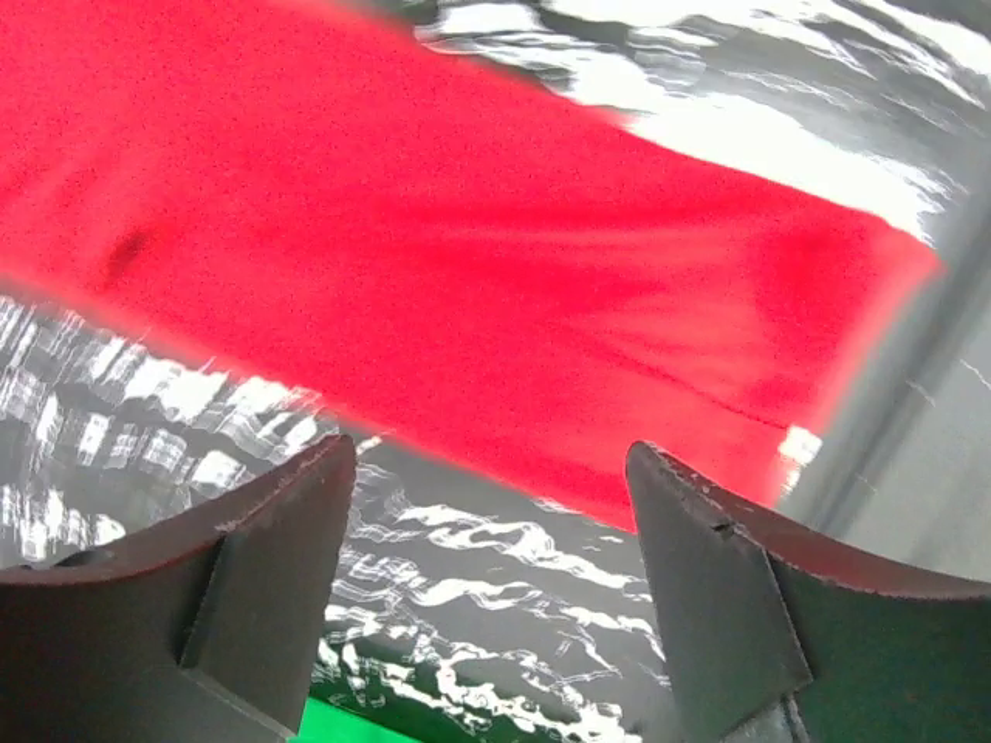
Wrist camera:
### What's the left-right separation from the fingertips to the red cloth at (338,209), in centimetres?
left: 10

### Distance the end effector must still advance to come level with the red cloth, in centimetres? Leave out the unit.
23

